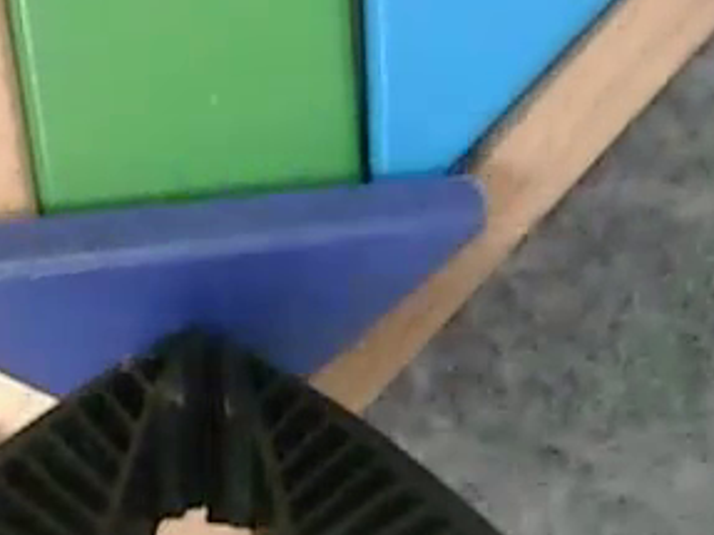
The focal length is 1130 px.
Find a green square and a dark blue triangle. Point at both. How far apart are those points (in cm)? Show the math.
Green square: pixel (187, 68), depth: about 12.0 cm
Dark blue triangle: pixel (51, 299), depth: about 12.0 cm
Difference in the image plane: about 2.9 cm
Depth difference = 12.0 - 12.0 = 0.0 cm
Straight-line distance = sqrt(difference in the image plane^2 + depth difference^2) = sqrt(2.9^2 + 0.0^2) = 2.9 cm
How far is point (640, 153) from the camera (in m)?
0.14
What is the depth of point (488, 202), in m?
0.13
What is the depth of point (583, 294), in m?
0.14
